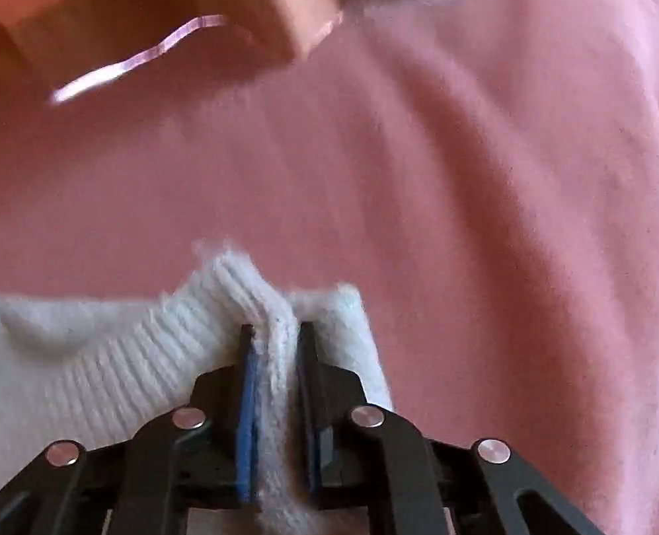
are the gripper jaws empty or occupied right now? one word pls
Occupied

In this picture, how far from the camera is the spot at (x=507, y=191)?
~14.4cm

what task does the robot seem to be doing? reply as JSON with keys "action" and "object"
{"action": "gripping", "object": "light grey ribbed knit fabric"}

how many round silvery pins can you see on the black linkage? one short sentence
There are four round silvery pins visible.

